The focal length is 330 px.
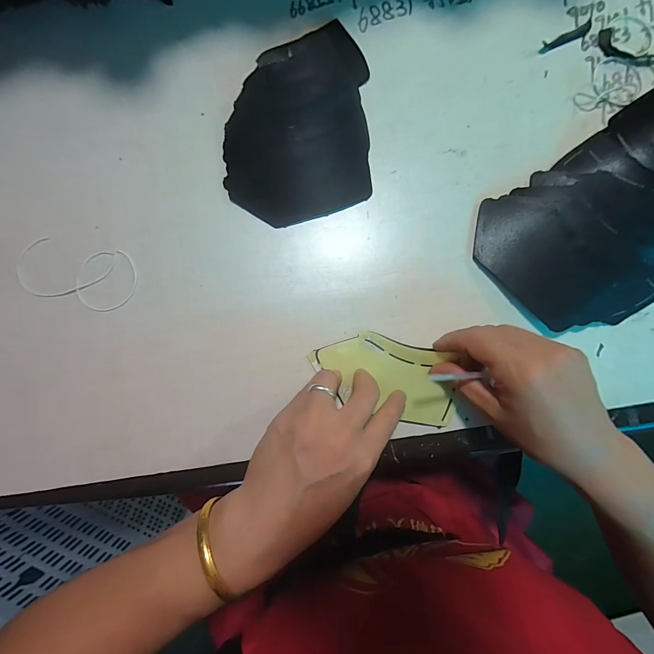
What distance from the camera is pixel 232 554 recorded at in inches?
7.75

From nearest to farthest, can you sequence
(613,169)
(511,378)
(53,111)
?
(511,378)
(613,169)
(53,111)

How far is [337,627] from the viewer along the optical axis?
173 millimetres

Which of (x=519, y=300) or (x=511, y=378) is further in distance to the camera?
(x=519, y=300)

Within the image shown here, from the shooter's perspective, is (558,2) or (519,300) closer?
(519,300)

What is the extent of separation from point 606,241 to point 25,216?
527 millimetres

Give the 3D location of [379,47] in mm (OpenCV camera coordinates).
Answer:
(52, -279, 326)

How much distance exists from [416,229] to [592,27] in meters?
0.273

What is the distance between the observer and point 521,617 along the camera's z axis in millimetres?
161

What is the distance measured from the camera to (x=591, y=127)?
1.039 ft

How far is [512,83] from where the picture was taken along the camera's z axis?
1.054ft

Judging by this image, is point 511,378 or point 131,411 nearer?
point 511,378

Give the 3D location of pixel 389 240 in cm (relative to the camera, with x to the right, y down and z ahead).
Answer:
(6.0, -8.2, 31.0)

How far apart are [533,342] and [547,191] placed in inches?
6.03

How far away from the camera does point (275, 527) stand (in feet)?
0.660

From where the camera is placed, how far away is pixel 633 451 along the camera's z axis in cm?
22.7

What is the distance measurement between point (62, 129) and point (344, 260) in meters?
0.303

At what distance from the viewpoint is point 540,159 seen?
31.2 centimetres

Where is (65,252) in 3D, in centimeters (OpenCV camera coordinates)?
(-24.6, -7.0, 30.7)

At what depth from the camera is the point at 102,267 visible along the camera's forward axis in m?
0.306

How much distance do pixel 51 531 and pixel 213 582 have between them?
109.5 centimetres

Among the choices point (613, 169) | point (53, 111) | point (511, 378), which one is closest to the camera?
point (511, 378)

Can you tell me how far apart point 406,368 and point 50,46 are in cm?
47.3
